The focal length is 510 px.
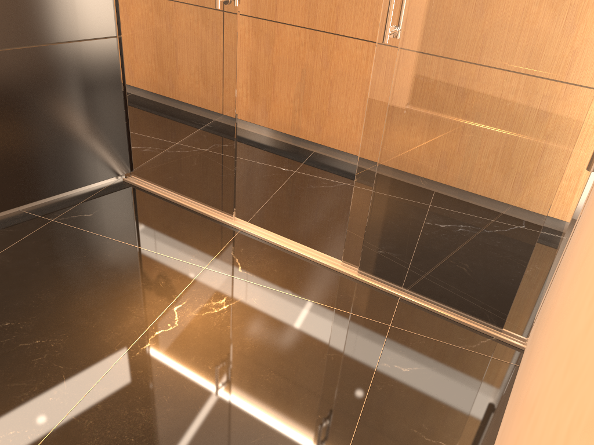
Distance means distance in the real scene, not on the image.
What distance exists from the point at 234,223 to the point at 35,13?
1508 mm

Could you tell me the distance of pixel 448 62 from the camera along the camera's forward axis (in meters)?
2.05

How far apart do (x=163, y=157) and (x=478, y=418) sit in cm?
227

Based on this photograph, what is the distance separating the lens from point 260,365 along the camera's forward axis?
85.6 inches

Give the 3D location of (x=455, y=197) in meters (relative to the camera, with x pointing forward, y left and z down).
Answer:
(2.26, -0.70, -0.11)

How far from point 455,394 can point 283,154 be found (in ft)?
7.91

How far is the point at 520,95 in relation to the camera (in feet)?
6.42

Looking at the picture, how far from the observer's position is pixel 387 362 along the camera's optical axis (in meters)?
2.25

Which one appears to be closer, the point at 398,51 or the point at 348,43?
the point at 398,51

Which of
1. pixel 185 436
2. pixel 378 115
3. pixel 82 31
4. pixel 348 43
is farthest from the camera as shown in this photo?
pixel 348 43

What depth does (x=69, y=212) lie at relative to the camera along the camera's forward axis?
3069 millimetres

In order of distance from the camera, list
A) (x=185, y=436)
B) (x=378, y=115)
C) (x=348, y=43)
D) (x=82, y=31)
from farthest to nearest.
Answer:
(x=348, y=43)
(x=82, y=31)
(x=378, y=115)
(x=185, y=436)

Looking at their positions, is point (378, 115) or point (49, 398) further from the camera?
point (378, 115)

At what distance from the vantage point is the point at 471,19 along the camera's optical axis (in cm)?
194

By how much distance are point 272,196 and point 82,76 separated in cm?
135

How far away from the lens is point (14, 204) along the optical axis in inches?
116

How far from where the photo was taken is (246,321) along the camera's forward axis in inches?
94.3

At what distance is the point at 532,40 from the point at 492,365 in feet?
4.47

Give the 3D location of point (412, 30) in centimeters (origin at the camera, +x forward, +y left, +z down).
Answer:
(207, -46, -77)

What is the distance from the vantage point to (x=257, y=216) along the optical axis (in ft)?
10.5

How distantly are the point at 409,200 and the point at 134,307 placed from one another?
4.53 feet

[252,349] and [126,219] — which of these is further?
[126,219]

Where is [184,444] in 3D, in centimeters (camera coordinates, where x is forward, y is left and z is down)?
(183, 40, 79)
